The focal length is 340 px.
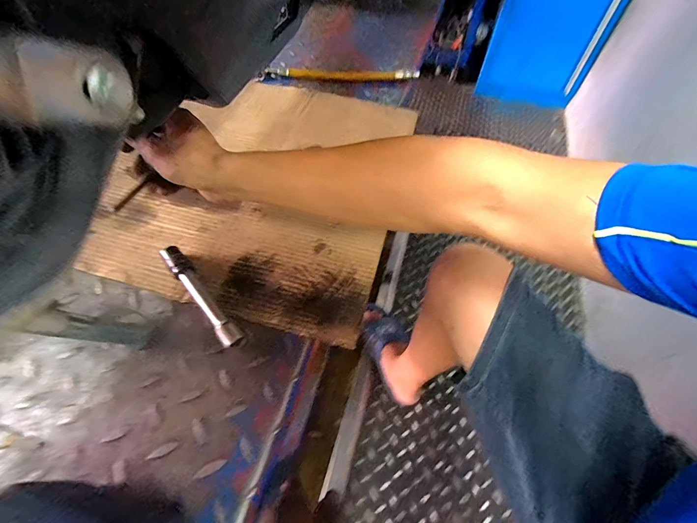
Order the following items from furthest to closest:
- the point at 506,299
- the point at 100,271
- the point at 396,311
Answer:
the point at 396,311 → the point at 506,299 → the point at 100,271

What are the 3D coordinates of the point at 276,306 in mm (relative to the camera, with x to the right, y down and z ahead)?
(-78, 49, 367)

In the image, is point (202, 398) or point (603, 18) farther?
point (603, 18)

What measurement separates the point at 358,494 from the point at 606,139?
5.736 ft

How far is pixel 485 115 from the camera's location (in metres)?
1.589

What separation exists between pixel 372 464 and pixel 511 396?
507 millimetres

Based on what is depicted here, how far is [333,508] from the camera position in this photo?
742 millimetres

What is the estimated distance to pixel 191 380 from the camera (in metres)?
0.325

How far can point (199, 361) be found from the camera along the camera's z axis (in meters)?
0.336

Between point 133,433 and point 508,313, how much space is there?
0.425 metres

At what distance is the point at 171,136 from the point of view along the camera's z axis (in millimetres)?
336

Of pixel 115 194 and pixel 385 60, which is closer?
pixel 115 194

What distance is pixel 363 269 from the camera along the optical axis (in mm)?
399

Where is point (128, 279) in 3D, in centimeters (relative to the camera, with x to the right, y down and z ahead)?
(-24.9, 2.0, 38.0)

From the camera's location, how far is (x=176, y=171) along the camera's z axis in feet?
1.125

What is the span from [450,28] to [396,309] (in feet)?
4.404

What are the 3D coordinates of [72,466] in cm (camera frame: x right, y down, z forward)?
(-23.1, 17.2, 28.1)

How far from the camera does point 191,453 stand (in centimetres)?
29.0

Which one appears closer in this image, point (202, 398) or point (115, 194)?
point (202, 398)

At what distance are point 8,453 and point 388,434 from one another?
71.6 cm

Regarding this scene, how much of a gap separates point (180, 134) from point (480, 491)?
91.5 centimetres

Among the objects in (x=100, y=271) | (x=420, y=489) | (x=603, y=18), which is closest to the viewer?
(x=100, y=271)

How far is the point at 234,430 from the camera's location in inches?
11.91
